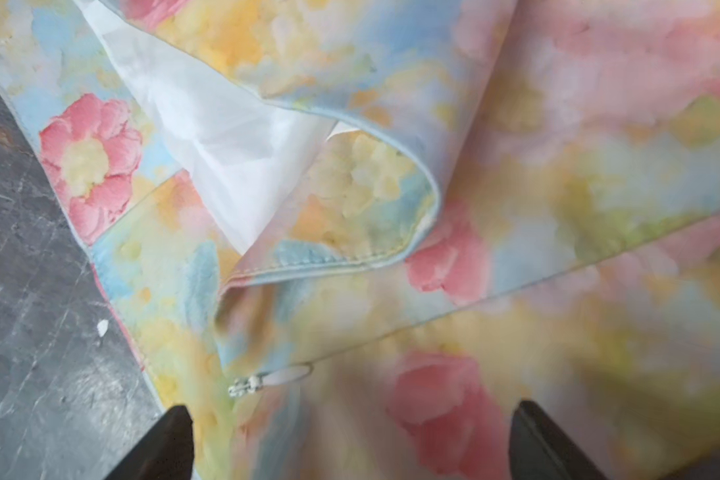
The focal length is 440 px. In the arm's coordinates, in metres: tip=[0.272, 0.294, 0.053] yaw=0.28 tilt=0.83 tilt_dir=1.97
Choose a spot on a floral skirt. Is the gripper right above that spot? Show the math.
Floral skirt: pixel (517, 187)
Going straight down, the gripper lands at: (362, 414)
Gap right in the image ≈ 0.050 m
Gap up in the image ≈ 0.064 m
Image right, in the arm's axes = (cos(yaw), sin(yaw)) = (cos(0.28), sin(0.28)) = (0.961, 0.276)
Image up, in the arm's axes = (-sin(yaw), cos(yaw)) = (-0.276, 0.961)
Move = gap right * image right + gap up * image up = 0.050 * (0.961, 0.276) + 0.064 * (-0.276, 0.961) = (0.030, 0.075) m
New position = tip + move = (0.272, 0.294) + (0.030, 0.075) = (0.302, 0.369) m
Distance to move = sqrt(0.030^2 + 0.075^2) = 0.081 m
Lined up (within 0.02 m)? 0.081 >= 0.02, so no
